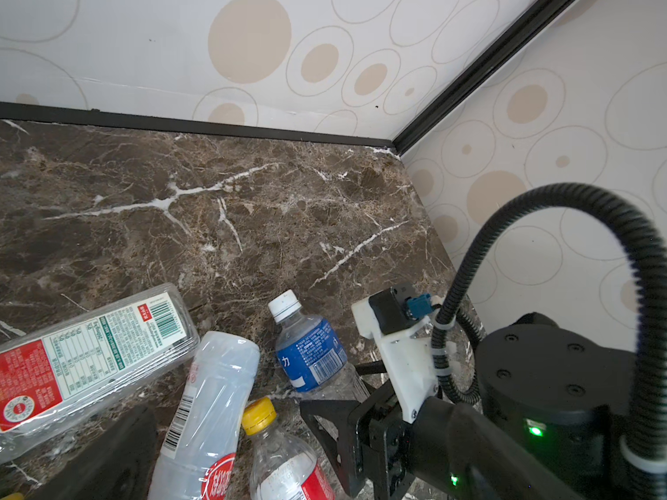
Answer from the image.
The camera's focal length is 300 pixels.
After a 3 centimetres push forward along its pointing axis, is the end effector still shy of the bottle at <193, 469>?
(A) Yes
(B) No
(A)
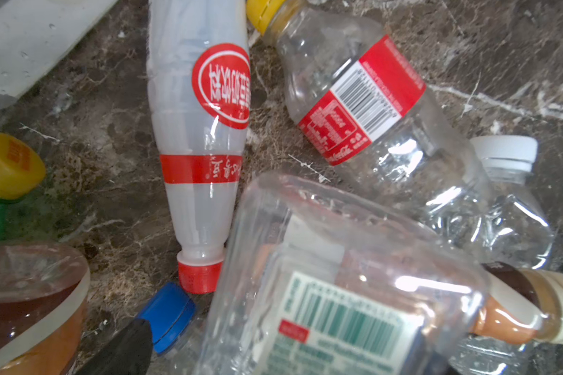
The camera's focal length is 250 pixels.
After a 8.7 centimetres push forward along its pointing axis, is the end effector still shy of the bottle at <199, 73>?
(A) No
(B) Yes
(A)
